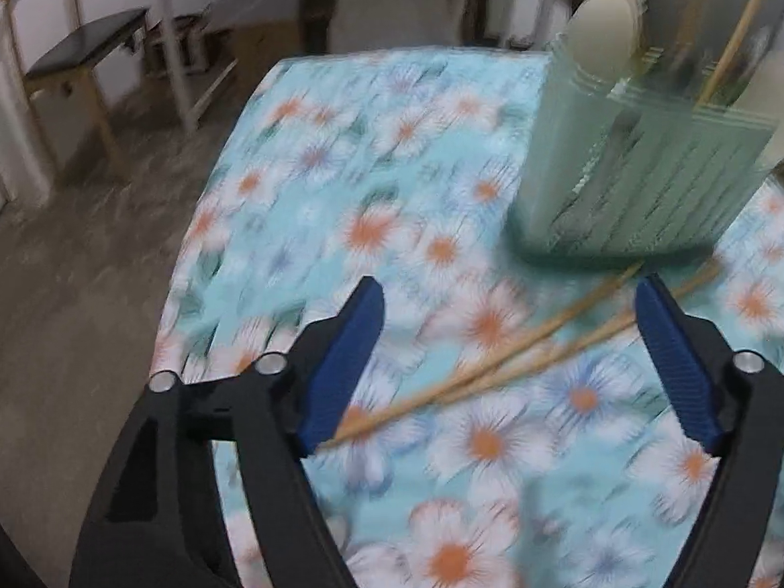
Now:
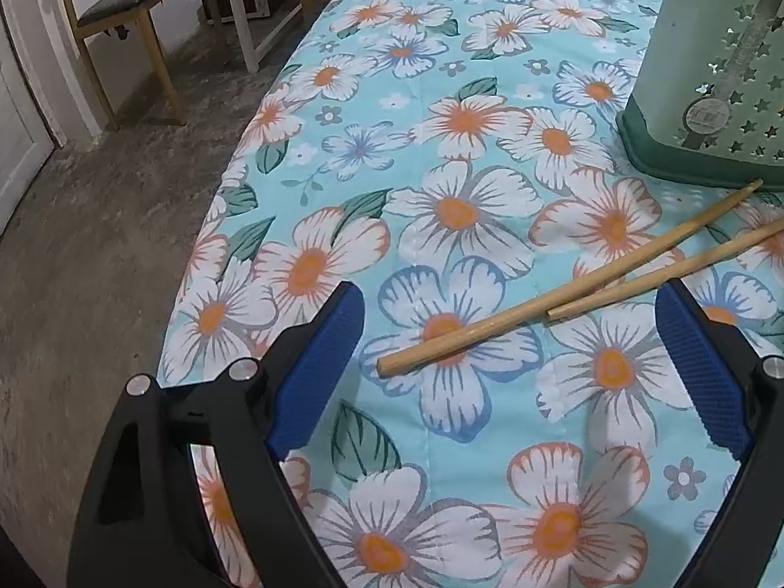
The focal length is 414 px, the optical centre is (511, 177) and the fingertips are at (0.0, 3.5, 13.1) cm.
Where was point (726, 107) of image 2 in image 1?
[594, 212]
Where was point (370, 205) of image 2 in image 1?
[293, 313]
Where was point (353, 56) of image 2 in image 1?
[273, 160]
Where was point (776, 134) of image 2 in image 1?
[649, 224]
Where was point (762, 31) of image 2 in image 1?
[620, 147]
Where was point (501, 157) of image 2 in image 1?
[394, 269]
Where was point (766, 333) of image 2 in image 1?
[630, 408]
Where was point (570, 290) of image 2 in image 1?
[450, 382]
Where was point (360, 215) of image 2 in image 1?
[286, 322]
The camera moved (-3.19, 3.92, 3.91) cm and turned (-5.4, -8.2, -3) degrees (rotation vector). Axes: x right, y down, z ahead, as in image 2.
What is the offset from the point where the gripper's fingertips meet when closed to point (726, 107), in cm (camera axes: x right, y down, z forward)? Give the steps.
Match in image 1: (594, 212)
Lens distortion: too large to triangulate
Estimated depth ~ 19.7 cm
Right of the camera ~ 11.5 cm
Down from the camera ~ -3.8 cm
Offset = (right, down, depth) - fingertips = (11.5, -3.8, 19.7) - (0.0, 3.5, 13.1) = (11.5, -7.3, 6.6) cm
Would the fingertips close on that exact spot? no
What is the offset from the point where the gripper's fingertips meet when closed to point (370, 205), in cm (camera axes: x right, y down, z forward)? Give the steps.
Match in image 1: (293, 313)
Lens distortion: too large to triangulate
Estimated depth ~ 17.5 cm
Right of the camera ~ -6.2 cm
Down from the camera ~ 1.2 cm
Offset = (right, down, depth) - fingertips = (-6.2, 1.2, 17.5) - (0.0, 3.5, 13.1) = (-6.2, -2.3, 4.4) cm
Would the fingertips close on that exact spot? no
